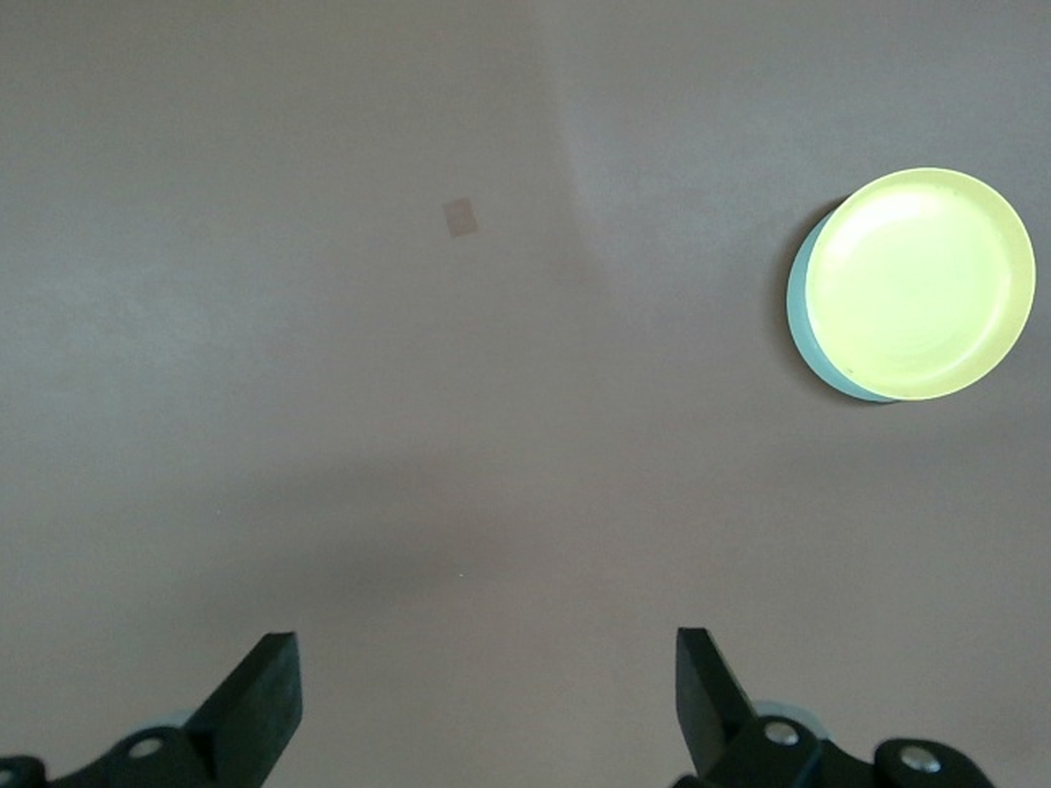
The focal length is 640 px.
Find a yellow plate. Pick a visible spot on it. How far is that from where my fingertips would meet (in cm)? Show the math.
Where the fingertips would meet: pixel (490, 641), depth ≈ 16.4 cm
Yellow plate: pixel (918, 283), depth ≈ 52.2 cm
Forward = object depth - fingertip depth = 52.2 - 16.4 = 35.8 cm
Right of the fingertips ≈ 33.1 cm
Down from the fingertips ≈ -16.0 cm
Distance = √(forward² + right² + down²) = √(35.8² + 33.1² + (-16.0)²) = 51.3 cm
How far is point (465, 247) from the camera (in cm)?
54.3
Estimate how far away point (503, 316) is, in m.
0.55
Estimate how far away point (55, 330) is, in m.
0.56
